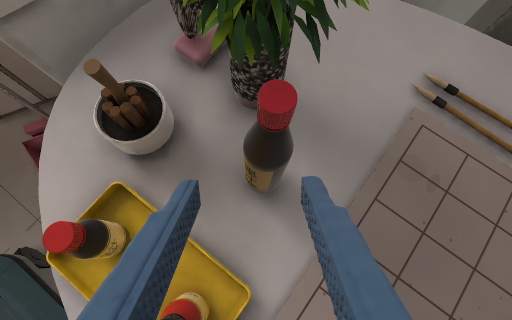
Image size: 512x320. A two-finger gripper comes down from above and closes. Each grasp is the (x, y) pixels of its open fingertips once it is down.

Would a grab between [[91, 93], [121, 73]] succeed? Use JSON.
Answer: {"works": true}

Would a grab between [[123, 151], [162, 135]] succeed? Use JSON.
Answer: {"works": false, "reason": "misses"}

